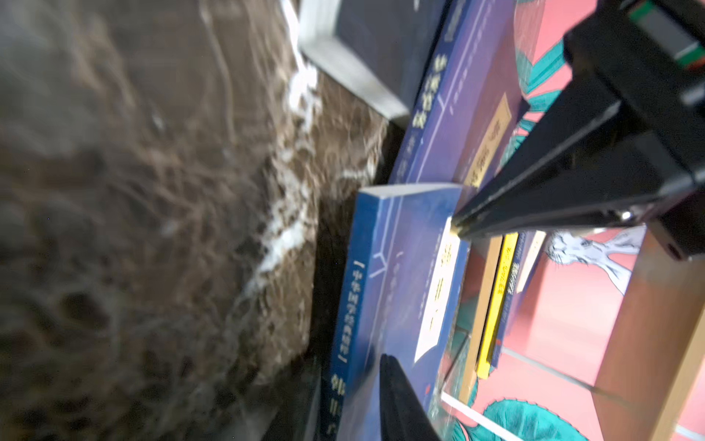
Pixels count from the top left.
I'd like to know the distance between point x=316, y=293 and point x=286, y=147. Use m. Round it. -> 0.05
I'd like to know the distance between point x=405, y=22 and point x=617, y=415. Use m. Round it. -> 0.49
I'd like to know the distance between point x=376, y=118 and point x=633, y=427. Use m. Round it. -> 0.44
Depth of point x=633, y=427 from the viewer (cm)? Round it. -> 28
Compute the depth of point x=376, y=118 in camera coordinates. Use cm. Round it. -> 11
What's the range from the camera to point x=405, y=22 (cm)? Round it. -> 8
